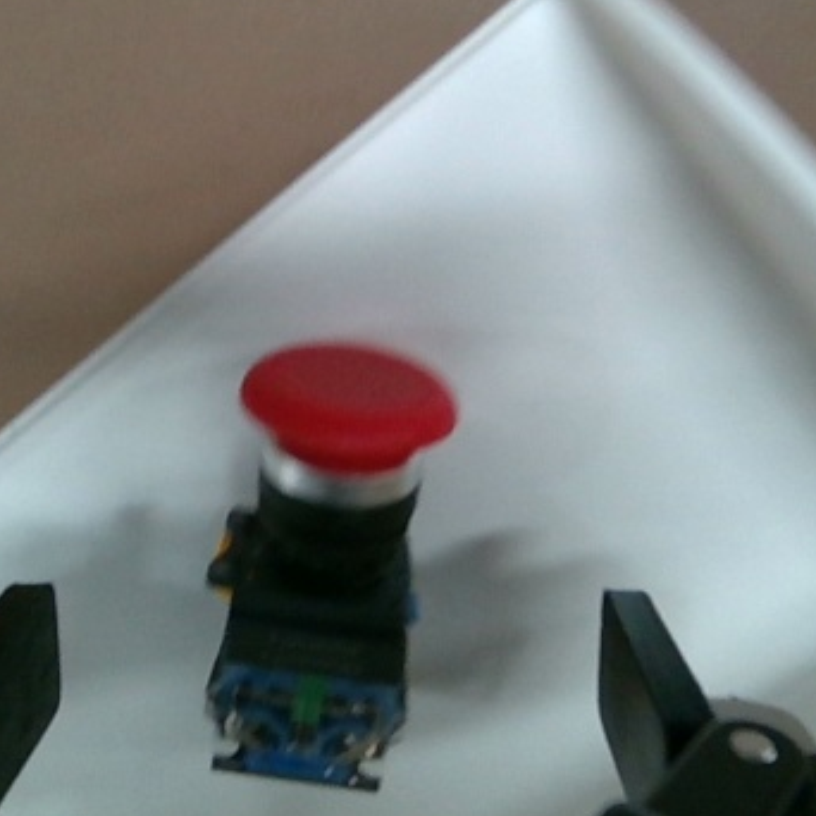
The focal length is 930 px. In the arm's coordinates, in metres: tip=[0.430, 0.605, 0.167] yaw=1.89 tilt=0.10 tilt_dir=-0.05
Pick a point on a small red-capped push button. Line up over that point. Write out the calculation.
Small red-capped push button: at (354, 411)
Spot straight below the gripper: (348, 551)
Offset right in the picture ≈ 0.001 m
Offset up in the picture ≈ 0.029 m
Picture right, in the arm's axes = (cos(yaw), sin(yaw)) = (cos(1.89), sin(1.89)) = (-0.314, 0.949)
Picture up, in the arm's axes = (-sin(yaw), cos(yaw)) = (-0.949, -0.314)
Move = offset right * picture right + offset up * picture up = 0.001 * (-0.314, 0.949) + 0.029 * (-0.949, -0.314) = (-0.028, -0.008) m
New position = tip + move = (0.430, 0.605) + (-0.028, -0.008) = (0.402, 0.597) m
Distance to move = sqrt((-0.028)^2 + (-0.008)^2) = 0.029 m
Lined up before the move (within 0.02 m)? 0.029 >= 0.02, so no
